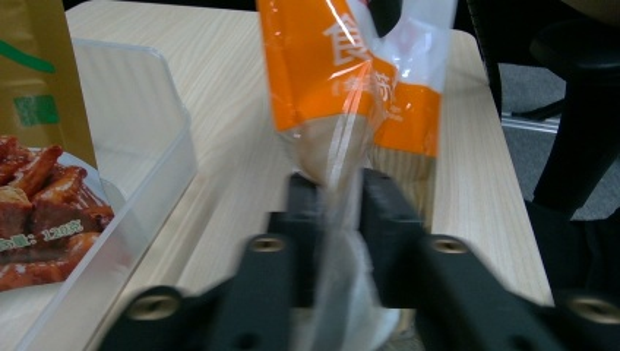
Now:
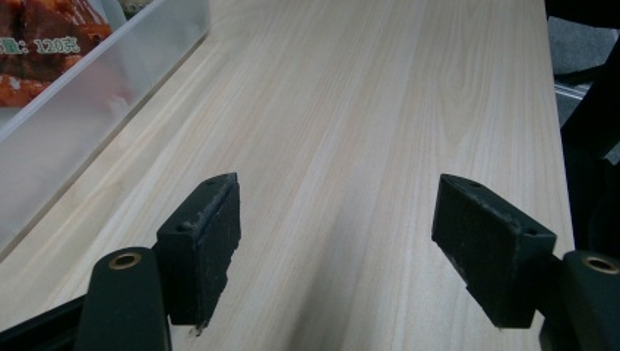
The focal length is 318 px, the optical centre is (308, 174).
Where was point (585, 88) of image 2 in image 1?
[553, 121]
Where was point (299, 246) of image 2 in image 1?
out of view
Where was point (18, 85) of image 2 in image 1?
[23, 269]
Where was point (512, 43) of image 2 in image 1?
[470, 135]
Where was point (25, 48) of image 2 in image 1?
[33, 240]
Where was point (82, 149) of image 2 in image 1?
[87, 325]
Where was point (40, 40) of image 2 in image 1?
[47, 230]
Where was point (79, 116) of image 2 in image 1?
[85, 299]
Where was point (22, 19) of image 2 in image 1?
[32, 218]
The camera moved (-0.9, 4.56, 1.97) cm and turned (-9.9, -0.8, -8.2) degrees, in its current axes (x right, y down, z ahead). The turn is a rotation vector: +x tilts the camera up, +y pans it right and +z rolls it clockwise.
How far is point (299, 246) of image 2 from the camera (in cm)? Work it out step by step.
Same point in image 1: out of view, so can't triangulate
Estimated depth ~ 15.4 cm
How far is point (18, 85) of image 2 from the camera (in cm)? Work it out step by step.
Same point in image 1: (23, 269)
Lens distortion: small
Corrected for the turn = (23, 269) rotated by (9.9, 0.8, 8.2) degrees = (31, 172)
Shift in y = 172 - 85 = 87 px
Pixels from centre = 172 - 174 = -2 px
Depth = (focal length * move down - pixels from centre * move ahead) / shift = (318 * 4.56 - (-2) * 1.97) / 87 = (1450.08 - (-3.94)) / 87 = 1454.02 / 87 = 16.7 cm
